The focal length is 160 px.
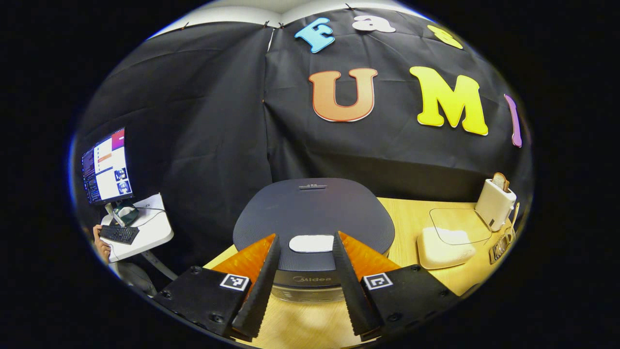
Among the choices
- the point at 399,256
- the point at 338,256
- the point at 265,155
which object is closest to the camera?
the point at 338,256

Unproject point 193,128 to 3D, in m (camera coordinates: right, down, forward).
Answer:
(-0.560, -0.262, 0.559)

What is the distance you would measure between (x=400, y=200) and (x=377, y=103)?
1.438 ft

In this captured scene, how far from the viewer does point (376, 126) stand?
0.501 meters

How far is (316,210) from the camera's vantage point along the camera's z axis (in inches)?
7.70

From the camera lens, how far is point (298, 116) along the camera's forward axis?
66.5cm

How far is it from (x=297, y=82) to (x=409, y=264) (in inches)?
36.10

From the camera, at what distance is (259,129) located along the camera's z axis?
0.761 meters

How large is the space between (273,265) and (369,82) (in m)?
0.682

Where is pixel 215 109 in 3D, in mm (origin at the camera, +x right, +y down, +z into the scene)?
(-465, -376, 596)

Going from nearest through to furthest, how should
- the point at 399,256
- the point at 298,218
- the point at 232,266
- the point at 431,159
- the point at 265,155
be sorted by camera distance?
the point at 232,266, the point at 298,218, the point at 399,256, the point at 431,159, the point at 265,155

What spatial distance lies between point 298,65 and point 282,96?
0.240m

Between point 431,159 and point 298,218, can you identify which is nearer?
point 298,218

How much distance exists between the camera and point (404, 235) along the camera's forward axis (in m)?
0.336

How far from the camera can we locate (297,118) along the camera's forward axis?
0.668 m

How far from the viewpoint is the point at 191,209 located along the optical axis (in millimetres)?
638

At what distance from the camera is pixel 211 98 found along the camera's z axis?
0.563 meters

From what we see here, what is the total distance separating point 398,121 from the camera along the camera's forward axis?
0.454 m

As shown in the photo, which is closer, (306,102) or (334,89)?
(334,89)

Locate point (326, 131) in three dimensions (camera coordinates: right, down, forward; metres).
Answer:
(0.071, -0.207, 0.602)

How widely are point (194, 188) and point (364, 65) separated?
104.2 cm

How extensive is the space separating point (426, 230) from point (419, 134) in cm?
36.6
